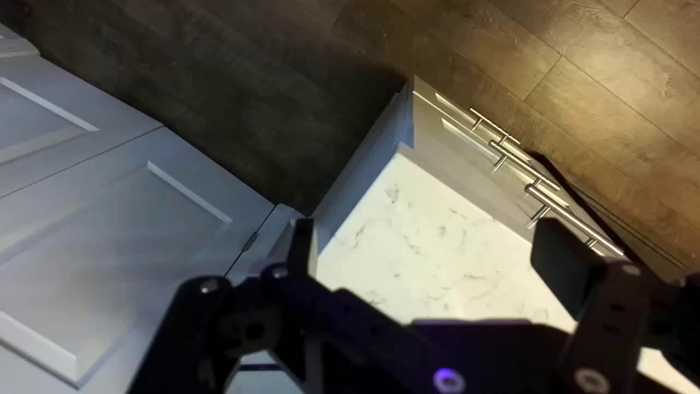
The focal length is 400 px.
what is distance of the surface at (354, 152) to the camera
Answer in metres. The surface at (354, 152) lies at roughly 1.359 metres from the camera.
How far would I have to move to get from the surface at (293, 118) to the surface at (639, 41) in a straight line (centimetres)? Measured in 3D, the distance from the surface at (293, 118) to the surface at (639, 41) is 104.2 centimetres.
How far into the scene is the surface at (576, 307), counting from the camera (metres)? The surface at (576, 307) sits 0.131 metres from the camera.
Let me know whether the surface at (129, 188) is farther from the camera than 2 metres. no
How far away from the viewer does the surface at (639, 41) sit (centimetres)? Seen from the camera, the surface at (639, 41) lies at a depth of 113.6 centimetres.
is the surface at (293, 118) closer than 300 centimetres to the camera yes
